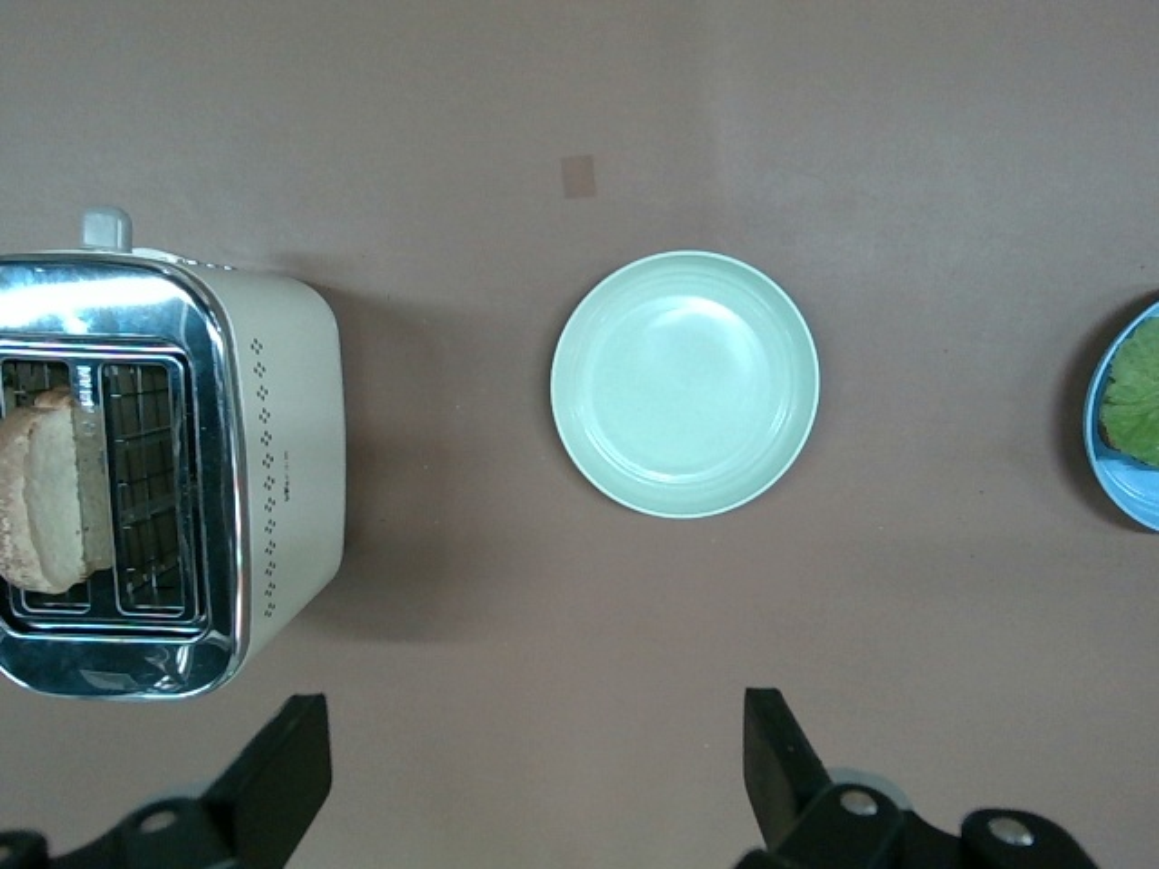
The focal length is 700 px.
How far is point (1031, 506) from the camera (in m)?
0.558
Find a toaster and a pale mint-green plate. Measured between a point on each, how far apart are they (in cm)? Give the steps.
Toaster: at (203, 366), depth ≈ 36.2 cm
Pale mint-green plate: at (685, 379), depth ≈ 53.6 cm
Gap in the image plane ≈ 27.5 cm
Depth gap = 53.6 - 36.2 = 17.4 cm
Total distance = sqrt(gap in the image plane^2 + depth gap^2) = sqrt(27.5^2 + 17.4^2) = 32.5 cm
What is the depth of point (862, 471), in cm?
55.4
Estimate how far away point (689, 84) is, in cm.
50.6
